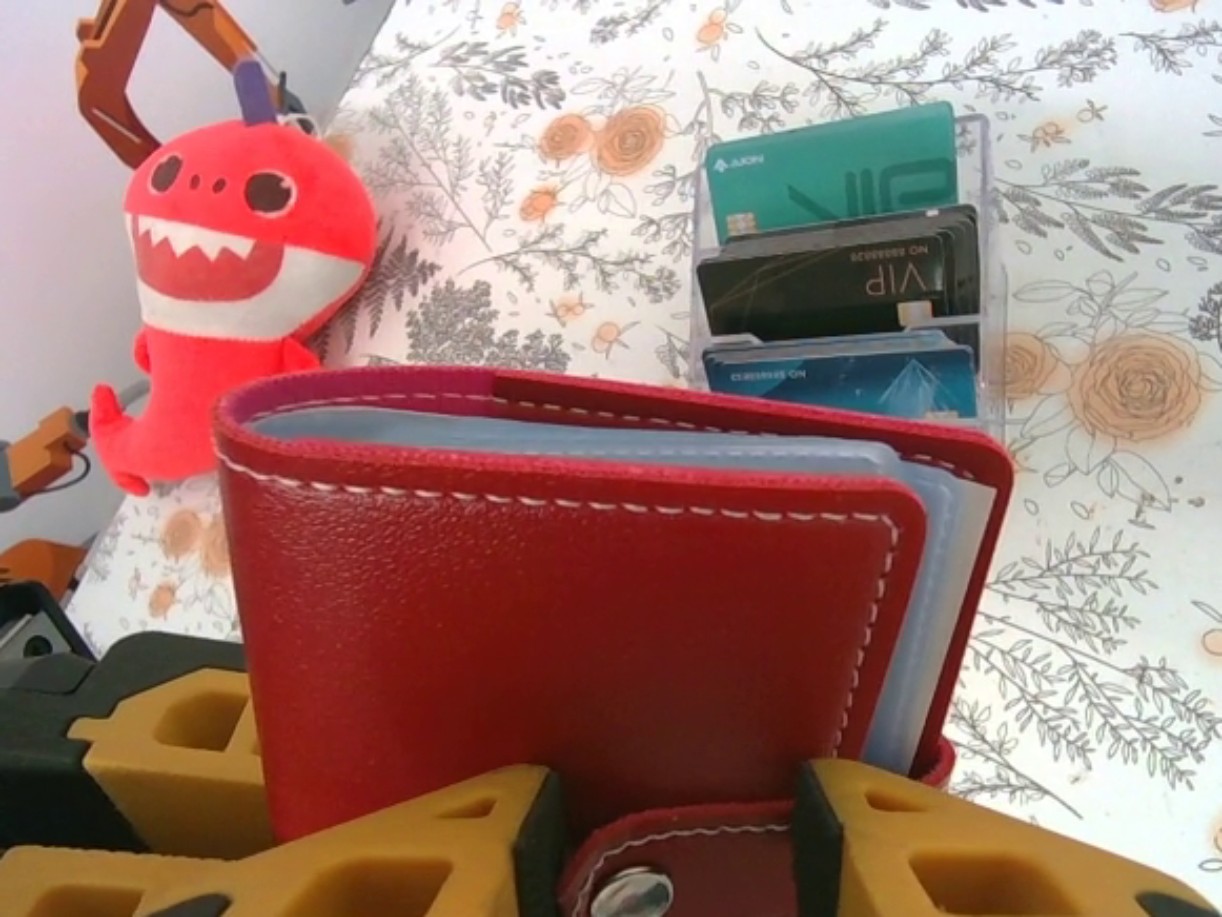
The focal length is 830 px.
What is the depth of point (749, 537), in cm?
7.3
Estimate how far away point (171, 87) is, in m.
0.517
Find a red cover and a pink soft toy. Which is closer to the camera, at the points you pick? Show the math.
Red cover: at (669, 636), depth ≈ 7.9 cm
Pink soft toy: at (249, 219), depth ≈ 39.5 cm
Comparison: 7.9 < 39.5
Closer to the camera: red cover
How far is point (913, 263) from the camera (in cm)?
27.1
